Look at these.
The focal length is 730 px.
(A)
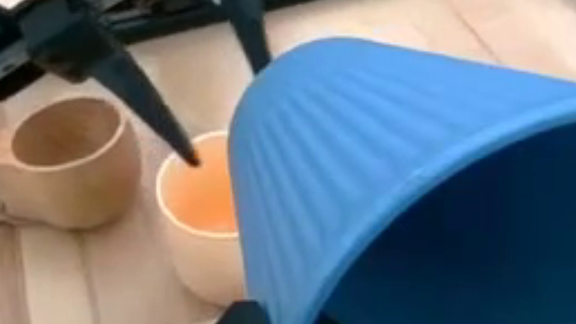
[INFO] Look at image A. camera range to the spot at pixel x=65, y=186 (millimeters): 481
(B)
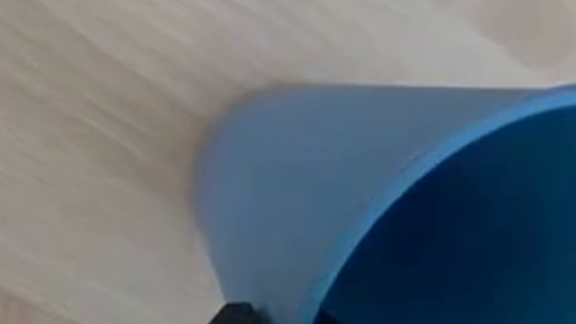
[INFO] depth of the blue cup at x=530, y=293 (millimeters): 153
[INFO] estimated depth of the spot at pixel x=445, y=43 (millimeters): 213
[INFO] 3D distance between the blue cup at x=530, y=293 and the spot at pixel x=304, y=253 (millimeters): 78
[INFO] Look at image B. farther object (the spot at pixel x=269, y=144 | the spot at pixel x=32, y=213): spot at pixel x=32, y=213
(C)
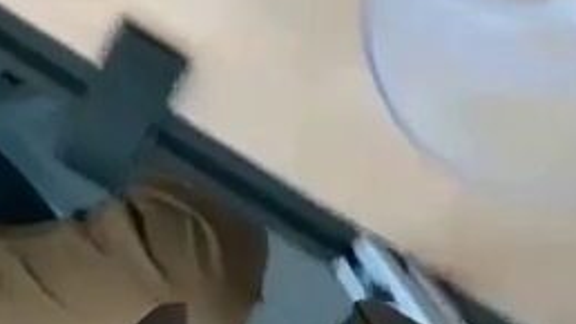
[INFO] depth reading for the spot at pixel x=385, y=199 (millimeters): 239
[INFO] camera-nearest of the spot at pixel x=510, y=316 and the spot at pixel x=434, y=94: spot at pixel x=434, y=94
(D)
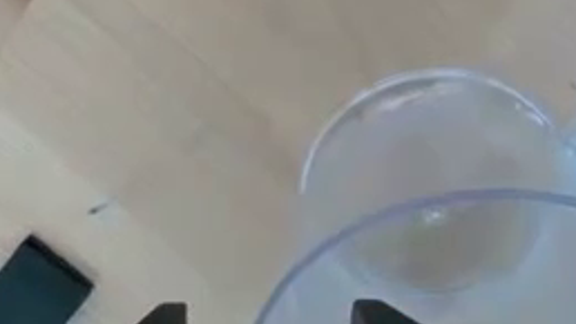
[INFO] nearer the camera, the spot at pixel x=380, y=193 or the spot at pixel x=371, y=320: spot at pixel x=371, y=320
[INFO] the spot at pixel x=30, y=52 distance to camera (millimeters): 187
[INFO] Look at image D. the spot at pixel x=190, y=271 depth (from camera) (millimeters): 205
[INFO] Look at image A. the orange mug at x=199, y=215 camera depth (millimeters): 457
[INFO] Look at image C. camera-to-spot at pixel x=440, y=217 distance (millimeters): 240
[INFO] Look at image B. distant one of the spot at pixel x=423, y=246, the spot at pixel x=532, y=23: spot at pixel x=532, y=23
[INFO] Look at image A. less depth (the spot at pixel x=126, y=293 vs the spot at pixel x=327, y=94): spot at pixel x=327, y=94
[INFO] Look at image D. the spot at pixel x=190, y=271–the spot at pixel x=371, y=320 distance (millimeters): 115
